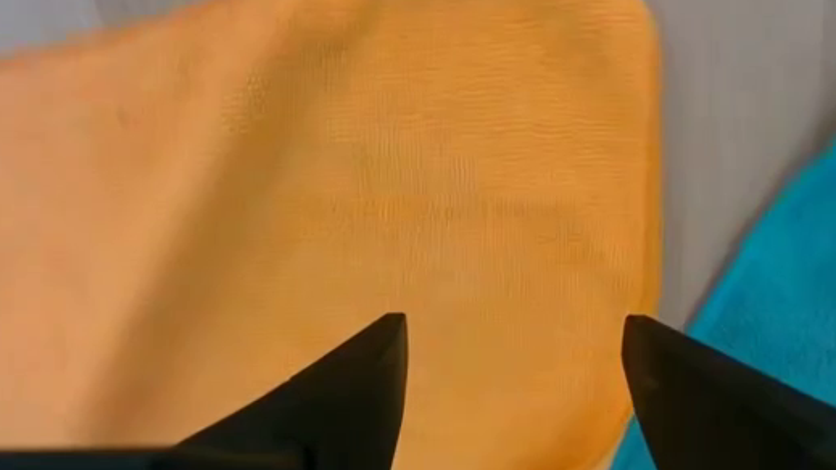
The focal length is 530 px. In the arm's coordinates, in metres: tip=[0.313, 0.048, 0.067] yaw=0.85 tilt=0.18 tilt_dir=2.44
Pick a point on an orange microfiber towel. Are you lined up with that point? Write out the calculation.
Orange microfiber towel: at (343, 148)
Spot straight below the gripper: (510, 268)
Offset right in the image ≈ -0.055 m
Offset up in the image ≈ 0.042 m
Image right, in the arm's axes = (cos(yaw), sin(yaw)) = (cos(0.85), sin(0.85)) = (0.660, 0.751)
Image up, in the arm's axes = (-sin(yaw), cos(yaw)) = (-0.751, 0.660)
Move = offset right * image right + offset up * image up = -0.055 * (0.660, 0.751) + 0.042 * (-0.751, 0.660) = (-0.068, -0.014) m
New position = tip + move = (0.313, 0.048) + (-0.068, -0.014) = (0.245, 0.034) m
Length of the move = sqrt((-0.068)^2 + (-0.014)^2) = 0.069 m
Lined up (within 0.02 m)? 0.069 >= 0.02, so no
